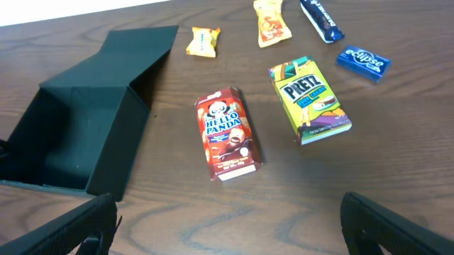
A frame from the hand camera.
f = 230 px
(1) Would the Hello Panda box seen at (232, 156) go between two walls 15 centimetres apart?
A. Yes
B. No
Solution: A
(2) What's the camera's distance to the Hello Panda box seen at (232, 156)?
A. 4 centimetres
B. 16 centimetres
C. 33 centimetres
D. 8 centimetres
Solution: C
(3) How far does the Hello Panda box seen at (232, 156) sit from the yellow cracker packet seen at (201, 48)?
A. 26 centimetres
B. 51 centimetres
C. 98 centimetres
Solution: A
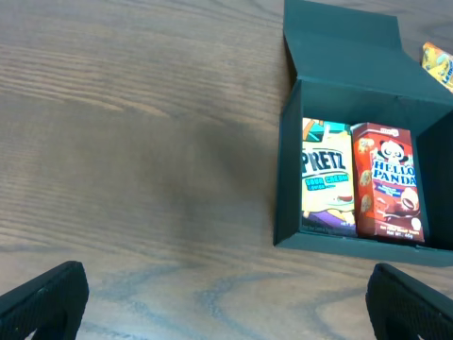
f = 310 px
(4) What's the camera's distance to the Hello Panda box seen at (389, 220)?
A. 57 centimetres
B. 19 centimetres
C. 33 centimetres
D. 11 centimetres
Solution: C
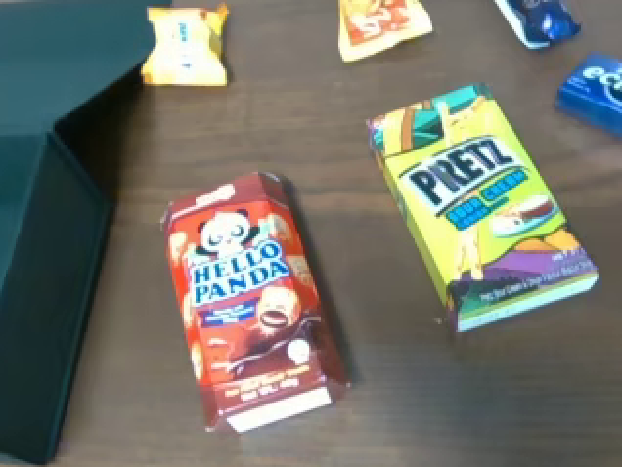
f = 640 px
(5) What's the camera's distance to the Hello Panda box seen at (268, 374)?
A. 15 centimetres
B. 33 centimetres
C. 157 centimetres
D. 71 centimetres
Solution: B
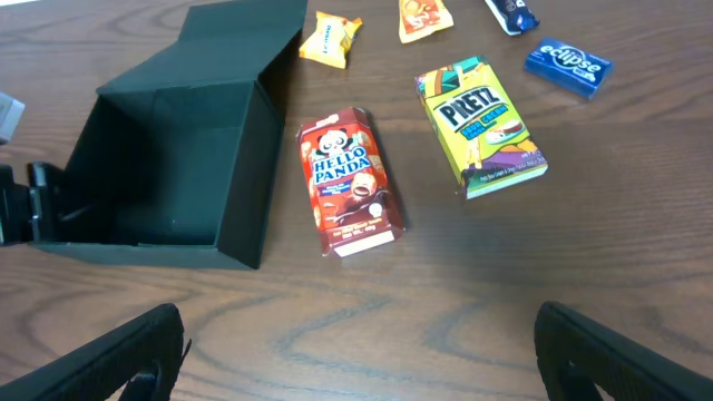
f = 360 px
(6) What's the camera's distance to the Hello Panda box seen at (358, 217)?
A. 33 centimetres
B. 51 centimetres
Solution: A
